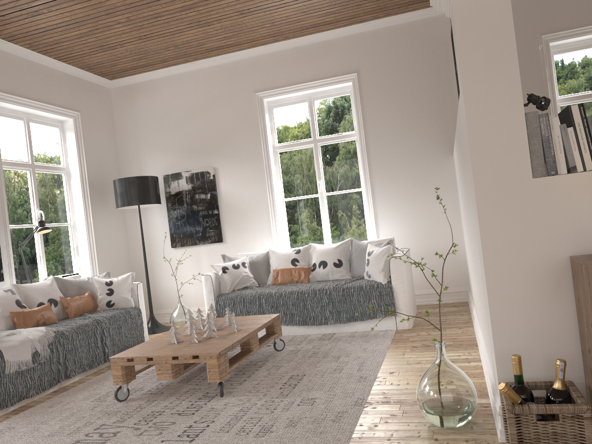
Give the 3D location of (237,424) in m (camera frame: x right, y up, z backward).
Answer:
(-0.30, -1.06, -2.68)

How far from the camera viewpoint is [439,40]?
17.7 feet

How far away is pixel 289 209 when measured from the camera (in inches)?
241

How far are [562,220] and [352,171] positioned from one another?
388 cm

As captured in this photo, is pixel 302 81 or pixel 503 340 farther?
pixel 302 81

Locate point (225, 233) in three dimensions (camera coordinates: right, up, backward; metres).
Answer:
(-0.85, -0.14, -6.14)

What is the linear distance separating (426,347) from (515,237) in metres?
1.86

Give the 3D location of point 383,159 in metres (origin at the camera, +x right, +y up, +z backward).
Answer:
(0.95, 0.68, -5.59)

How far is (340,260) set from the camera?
4991 mm

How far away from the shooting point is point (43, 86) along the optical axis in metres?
5.42

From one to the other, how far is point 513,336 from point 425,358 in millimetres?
1426

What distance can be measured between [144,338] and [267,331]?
4.86 ft

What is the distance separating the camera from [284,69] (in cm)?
588

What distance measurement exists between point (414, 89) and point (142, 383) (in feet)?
12.9

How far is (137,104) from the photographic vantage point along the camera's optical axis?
644cm

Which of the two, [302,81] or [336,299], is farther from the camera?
[302,81]

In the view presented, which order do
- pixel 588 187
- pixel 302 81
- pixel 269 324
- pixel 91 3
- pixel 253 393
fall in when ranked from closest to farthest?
pixel 588 187, pixel 253 393, pixel 269 324, pixel 91 3, pixel 302 81

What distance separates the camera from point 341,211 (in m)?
5.94

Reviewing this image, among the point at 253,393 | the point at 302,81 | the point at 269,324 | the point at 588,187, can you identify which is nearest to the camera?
the point at 588,187

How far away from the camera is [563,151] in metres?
2.08

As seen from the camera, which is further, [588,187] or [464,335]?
[464,335]

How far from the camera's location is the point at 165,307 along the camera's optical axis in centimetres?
640

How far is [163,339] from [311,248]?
6.52 feet
